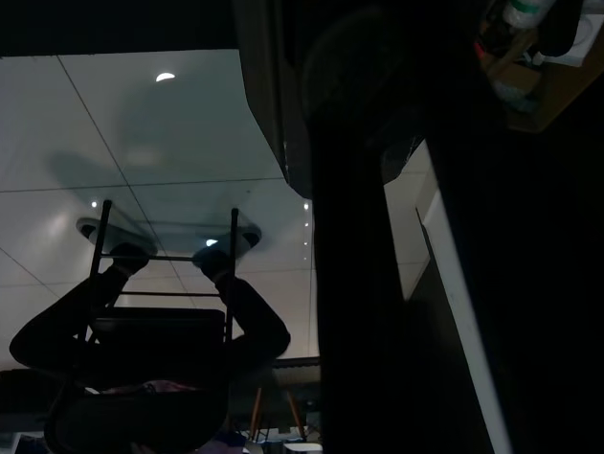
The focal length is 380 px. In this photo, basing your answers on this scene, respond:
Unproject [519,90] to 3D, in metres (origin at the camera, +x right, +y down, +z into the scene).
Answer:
(0.361, -0.226, 0.629)

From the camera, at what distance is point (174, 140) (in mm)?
823

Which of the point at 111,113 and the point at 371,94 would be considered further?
the point at 111,113

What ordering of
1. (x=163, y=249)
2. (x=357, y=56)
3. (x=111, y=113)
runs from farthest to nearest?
(x=163, y=249), (x=111, y=113), (x=357, y=56)

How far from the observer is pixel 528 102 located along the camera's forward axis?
0.649 metres

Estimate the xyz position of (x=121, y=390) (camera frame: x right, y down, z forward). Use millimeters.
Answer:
(-396, 358, 825)

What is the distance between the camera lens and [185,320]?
2.705 ft

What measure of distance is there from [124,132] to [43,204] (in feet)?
1.044

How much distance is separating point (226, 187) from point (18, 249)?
62.6cm

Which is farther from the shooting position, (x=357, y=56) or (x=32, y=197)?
(x=32, y=197)

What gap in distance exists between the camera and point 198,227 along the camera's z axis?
3.423ft

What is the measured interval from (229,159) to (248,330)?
395 mm

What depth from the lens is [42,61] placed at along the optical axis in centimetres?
66.9

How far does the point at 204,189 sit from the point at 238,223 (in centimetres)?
15.5

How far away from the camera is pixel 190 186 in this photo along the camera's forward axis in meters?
0.922

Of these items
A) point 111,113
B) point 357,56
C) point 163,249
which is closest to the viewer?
point 357,56

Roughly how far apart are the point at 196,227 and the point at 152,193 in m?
0.159

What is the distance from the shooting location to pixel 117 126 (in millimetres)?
793

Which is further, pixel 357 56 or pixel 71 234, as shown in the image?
pixel 71 234

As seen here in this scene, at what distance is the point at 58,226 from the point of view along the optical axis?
3.237 ft

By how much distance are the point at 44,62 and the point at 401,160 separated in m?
0.801

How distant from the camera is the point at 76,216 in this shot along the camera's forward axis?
96.5cm

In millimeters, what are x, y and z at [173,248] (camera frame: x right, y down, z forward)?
(-371, 63, 1107)
